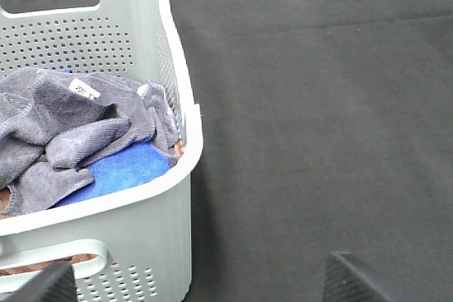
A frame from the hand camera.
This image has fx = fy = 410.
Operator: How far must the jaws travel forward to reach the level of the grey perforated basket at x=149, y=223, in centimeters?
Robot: 12.1 centimeters.
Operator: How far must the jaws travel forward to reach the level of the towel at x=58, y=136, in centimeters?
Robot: 29.2 centimeters.
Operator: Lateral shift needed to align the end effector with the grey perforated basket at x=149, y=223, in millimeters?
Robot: Left 27 millimeters.
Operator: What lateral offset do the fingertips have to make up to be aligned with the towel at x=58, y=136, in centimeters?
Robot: Left 13.1 centimeters.
